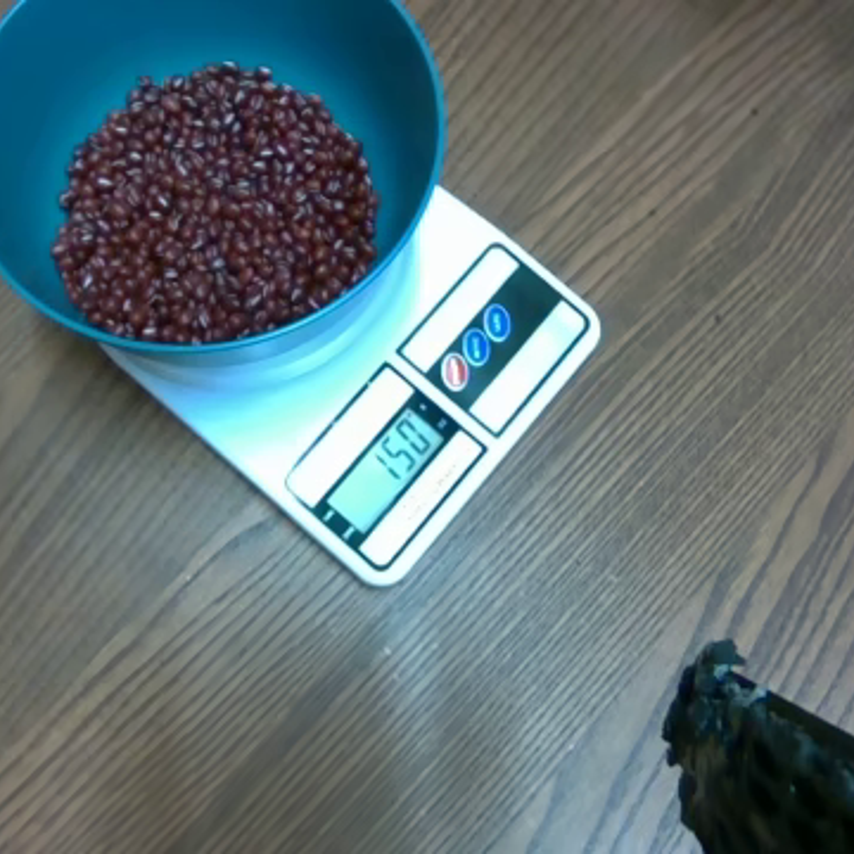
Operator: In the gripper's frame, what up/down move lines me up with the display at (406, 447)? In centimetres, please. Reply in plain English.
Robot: The gripper's vertical error to the display at (406, 447), expressed in its own frame, is 7.3 centimeters down.
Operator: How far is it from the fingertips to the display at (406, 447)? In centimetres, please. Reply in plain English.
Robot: Measured at the fingertips, my distance to the display at (406, 447) is 22.5 centimeters.
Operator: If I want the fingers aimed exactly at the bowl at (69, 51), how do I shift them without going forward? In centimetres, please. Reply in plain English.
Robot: Relative to where the gripper currently aims, the bowl lies 9.6 centimeters left and 7.3 centimeters up.
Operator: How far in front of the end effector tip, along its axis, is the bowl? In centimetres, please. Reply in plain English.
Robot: The forward offset of the bowl from the gripper's fingertips along the approach axis is 26.0 centimeters.
